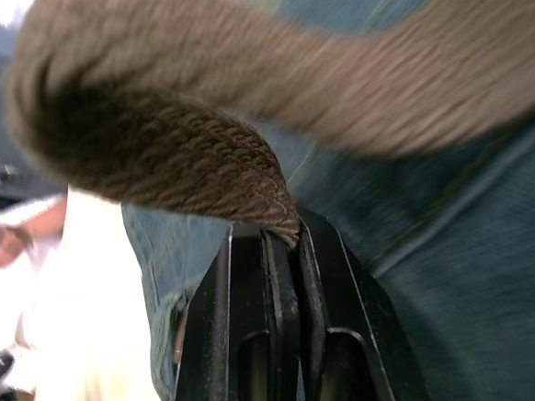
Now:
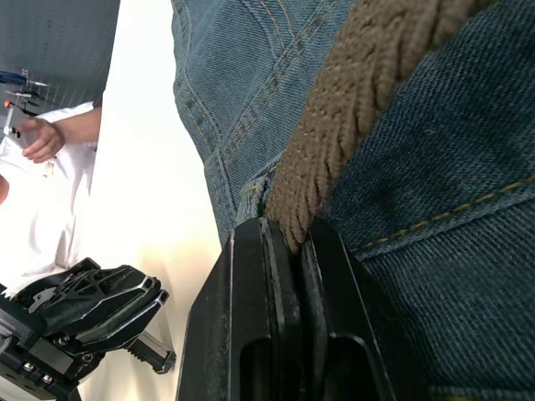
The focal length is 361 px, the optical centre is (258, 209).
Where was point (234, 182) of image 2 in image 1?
[160, 291]
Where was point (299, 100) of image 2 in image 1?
[198, 235]
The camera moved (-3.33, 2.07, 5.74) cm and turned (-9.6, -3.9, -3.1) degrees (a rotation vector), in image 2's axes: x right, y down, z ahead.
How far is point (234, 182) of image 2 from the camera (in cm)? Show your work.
Same point in image 1: (160, 291)
Lens distortion: small
Corrected for the turn = (160, 291) rotated by (9.6, 3.9, 3.1) degrees = (185, 224)
Disparity in x = 185 − 234 = -49 px
Pixels from centre = 185 − 258 = -73 px
Depth = (focal length × move right − pixels from centre × move ahead) / disparity = (361 × (-3.33) − (-73) × 5.74) / (-49) = (-1202.13 − (-419.02)) / (-49) = -783.11 / (-49) = 16.0 cm
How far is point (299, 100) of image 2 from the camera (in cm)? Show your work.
Same point in image 1: (198, 235)
Lens distortion: small
Corrected for the turn = (198, 235) rotated by (9.6, 3.9, 3.1) degrees = (223, 172)
Disparity in x = 223 − 299 = -76 px
Pixels from centre = 223 − 258 = -35 px
Depth = (focal length × move right − pixels from centre × move ahead) / disparity = (361 × (-3.33) − (-35) × 5.74) / (-76) = (-1202.13 − (-200.9)) / (-76) = -1001.23 / (-76) = 13.2 cm
